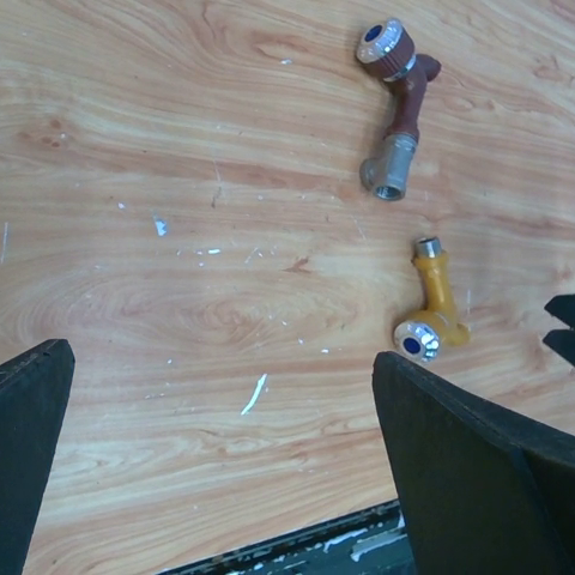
Would a person facing the camera need to reach to their left to get the brown faucet at [403, 68]? Return JSON. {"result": "yes"}
Would the brown faucet at [403, 68] survive a crop that discards the right half of the image? Return JSON. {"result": "no"}
Which way does the fitting at [431, 330] travel if it's shoved outward, away from the photo's middle, left or right? Return JSON. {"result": "right"}
Which of the brown faucet at [403, 68] or the fitting at [431, 330] survives longer if the picture is cropped upward from its bottom? Return JSON. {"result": "the brown faucet"}
Working up from the photo's lower edge, would the brown faucet at [403, 68] be met later than the fitting at [431, 330]? Return JSON. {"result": "yes"}
